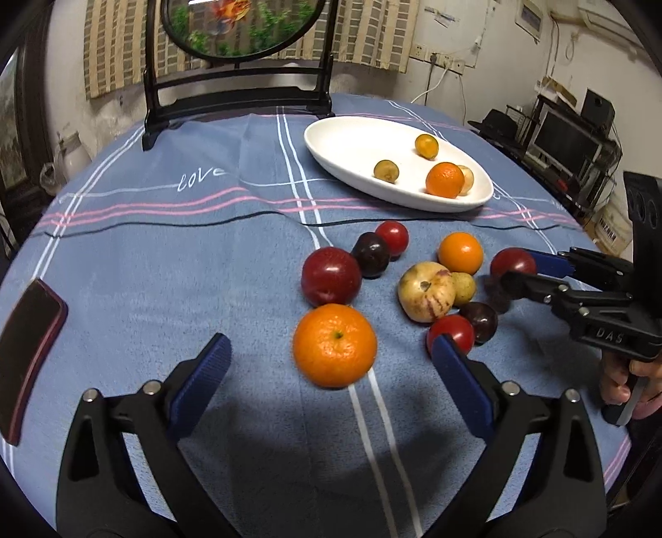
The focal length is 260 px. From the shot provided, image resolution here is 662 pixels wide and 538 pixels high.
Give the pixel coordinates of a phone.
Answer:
(29, 352)

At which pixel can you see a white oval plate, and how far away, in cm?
(335, 141), 33.2 cm

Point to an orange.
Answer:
(335, 346)

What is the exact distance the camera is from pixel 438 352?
105mm

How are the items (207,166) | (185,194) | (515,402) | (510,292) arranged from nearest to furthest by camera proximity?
(515,402)
(510,292)
(185,194)
(207,166)

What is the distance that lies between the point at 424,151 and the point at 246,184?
0.27 meters

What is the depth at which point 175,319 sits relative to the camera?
14.1 cm

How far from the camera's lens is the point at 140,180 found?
0.801 ft

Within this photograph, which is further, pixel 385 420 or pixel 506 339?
pixel 506 339

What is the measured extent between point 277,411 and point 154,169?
0.33 meters

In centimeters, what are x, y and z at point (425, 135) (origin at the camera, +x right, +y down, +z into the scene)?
(14.8, -19.8, 34.1)

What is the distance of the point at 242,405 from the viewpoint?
0.371 feet

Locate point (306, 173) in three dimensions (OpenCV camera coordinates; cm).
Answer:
(-2.8, -10.1, 27.4)

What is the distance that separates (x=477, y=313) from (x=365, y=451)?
0.11 m

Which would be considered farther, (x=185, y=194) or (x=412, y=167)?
(x=412, y=167)

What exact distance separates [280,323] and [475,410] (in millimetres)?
119

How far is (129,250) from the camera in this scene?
0.17 meters

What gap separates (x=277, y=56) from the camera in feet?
2.41

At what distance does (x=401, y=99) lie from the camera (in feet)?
3.39

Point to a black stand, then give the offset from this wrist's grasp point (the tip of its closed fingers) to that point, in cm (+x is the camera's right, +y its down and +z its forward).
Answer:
[236, 95], offset (-17.9, -35.2, 25.3)

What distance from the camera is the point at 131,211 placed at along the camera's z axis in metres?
0.20
